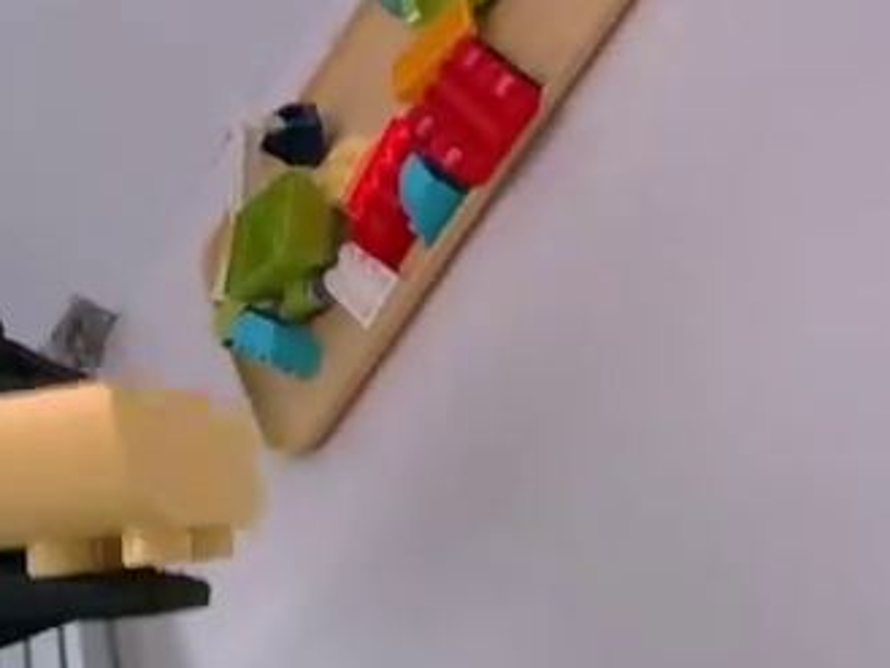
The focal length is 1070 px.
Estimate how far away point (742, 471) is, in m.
0.350
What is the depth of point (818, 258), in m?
0.362
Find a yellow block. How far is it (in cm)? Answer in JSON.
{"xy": [415, 68], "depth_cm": 59.6}
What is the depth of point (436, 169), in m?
0.532
